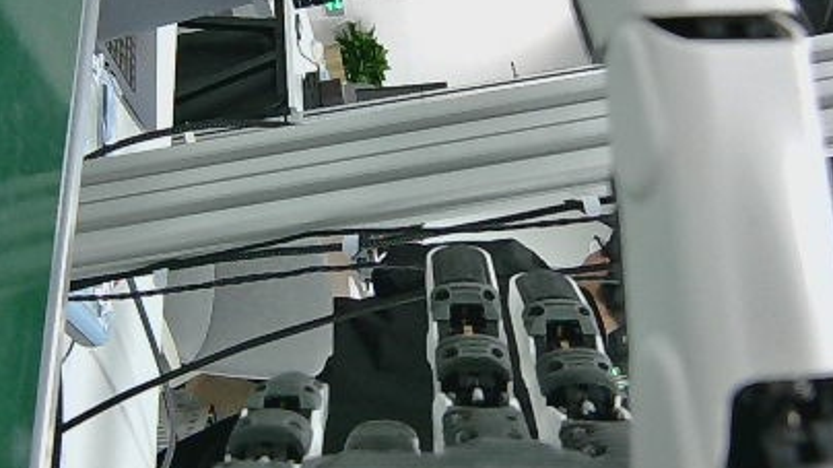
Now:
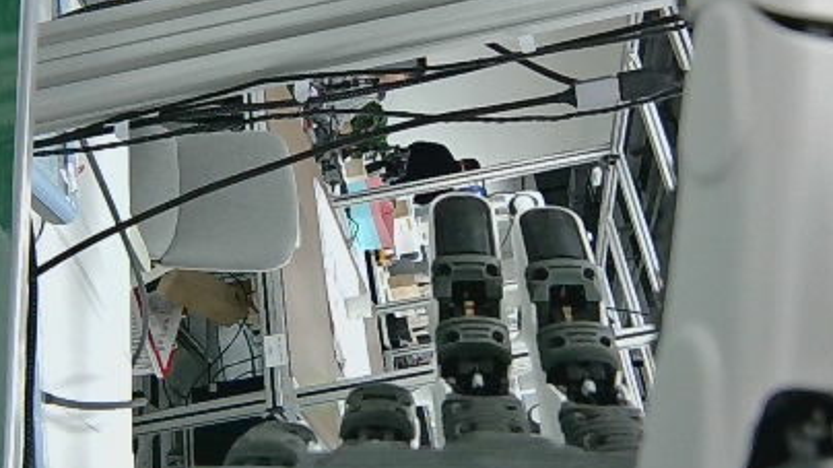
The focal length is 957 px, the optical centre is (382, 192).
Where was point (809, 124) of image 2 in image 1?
moved
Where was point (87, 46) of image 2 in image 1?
[125, 189]
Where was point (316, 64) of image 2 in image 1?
[361, 219]
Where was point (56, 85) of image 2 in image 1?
[94, 229]
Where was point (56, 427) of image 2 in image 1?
out of view
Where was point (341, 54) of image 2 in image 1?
[388, 210]
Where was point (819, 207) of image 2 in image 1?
moved
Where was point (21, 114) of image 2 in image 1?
[45, 294]
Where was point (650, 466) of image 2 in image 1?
on the gripper
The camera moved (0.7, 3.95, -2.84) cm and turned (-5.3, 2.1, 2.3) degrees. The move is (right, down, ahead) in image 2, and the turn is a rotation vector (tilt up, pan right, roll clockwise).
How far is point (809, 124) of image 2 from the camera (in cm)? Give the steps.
Match in image 1: it moved, so can't triangulate
Estimated depth ≈ 7.3 cm
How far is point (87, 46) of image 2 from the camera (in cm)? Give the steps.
Match in image 1: (125, 189)
Lens distortion: small
Corrected for the turn = (125, 189) rotated by (5.3, -2.1, -2.3) degrees = (84, 111)
Parallax in y = 111 − 46 = 65 px
Pixels from centre = 111 − 192 = -81 px
Depth = (focal length × move down − pixels from centre × move ahead) ÷ parallax = (957 × 3.95 − (-81) × (-2.84)) ÷ 65 = (3780.15 − 230.04) ÷ 65 = 3550.11 ÷ 65 = 54.6 cm
